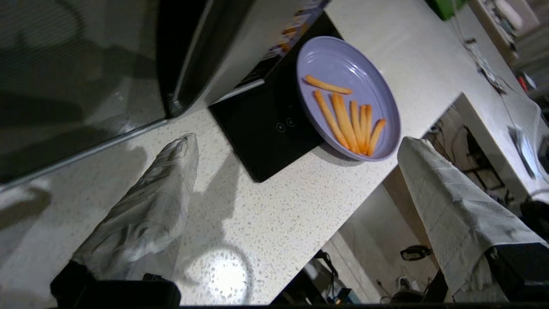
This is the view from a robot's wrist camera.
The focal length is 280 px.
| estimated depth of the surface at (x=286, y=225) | 29.4 cm |
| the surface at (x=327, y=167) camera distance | 35.7 cm |
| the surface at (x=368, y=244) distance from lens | 143.2 cm |
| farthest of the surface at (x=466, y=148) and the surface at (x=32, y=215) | The surface at (x=466, y=148) |
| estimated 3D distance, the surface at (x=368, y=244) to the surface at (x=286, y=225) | 128.8 cm |
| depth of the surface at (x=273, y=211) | 29.2 cm |
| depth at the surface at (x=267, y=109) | 32.9 cm |
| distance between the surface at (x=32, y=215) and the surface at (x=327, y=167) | 28.8 cm |
